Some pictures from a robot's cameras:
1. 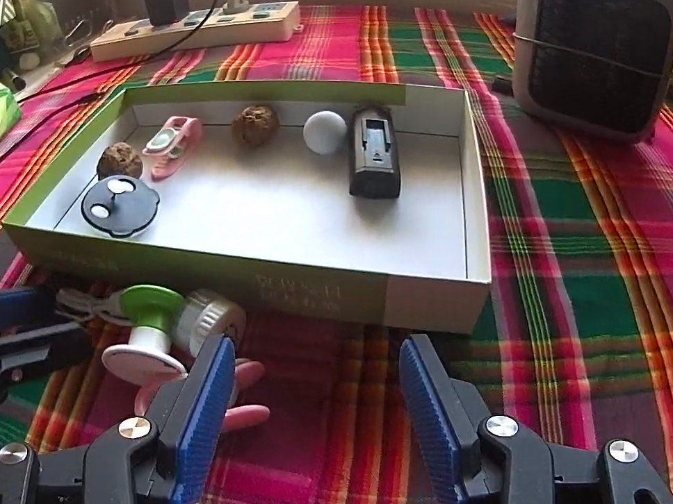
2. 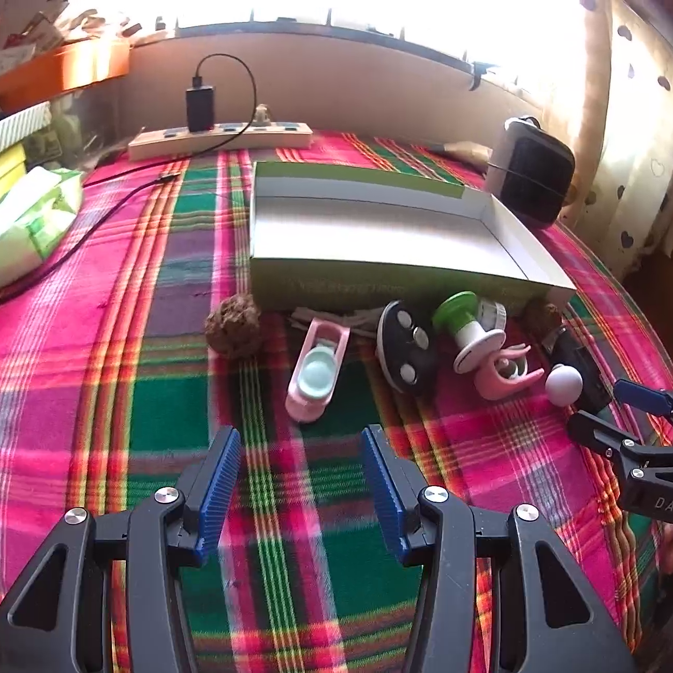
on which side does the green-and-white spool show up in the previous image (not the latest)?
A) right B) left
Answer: B
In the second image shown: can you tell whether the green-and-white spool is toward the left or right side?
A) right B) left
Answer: A
